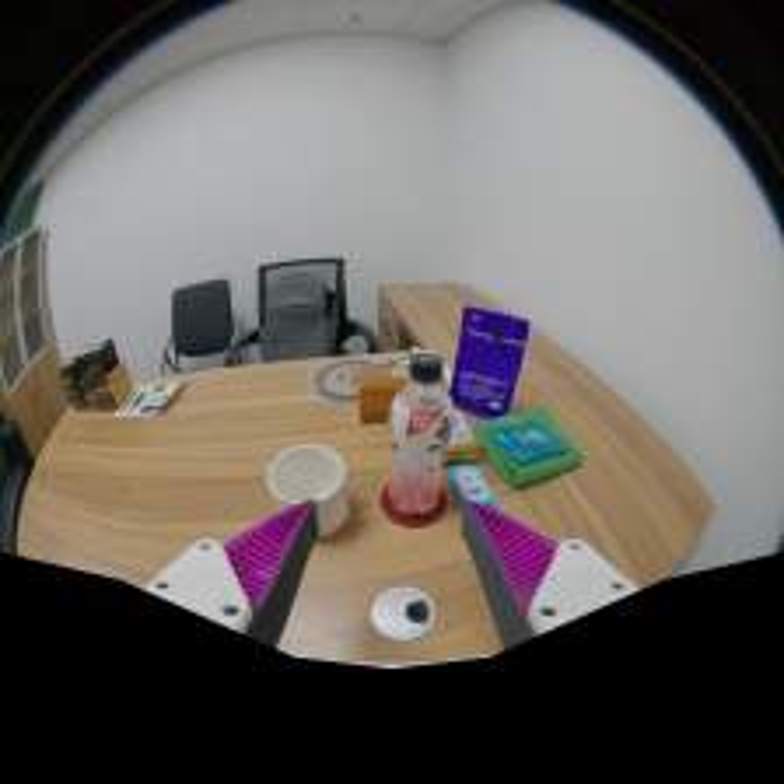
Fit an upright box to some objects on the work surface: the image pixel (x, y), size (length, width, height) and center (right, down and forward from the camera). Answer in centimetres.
white mug: [299, 474], [9.0, 8.9, 9.0], [-9.9, 12.7, 34.5] cm

